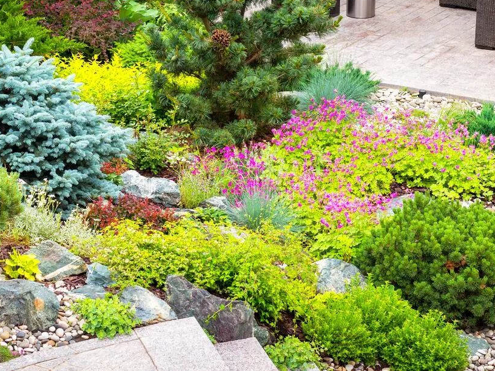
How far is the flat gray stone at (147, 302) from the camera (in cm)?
445.3
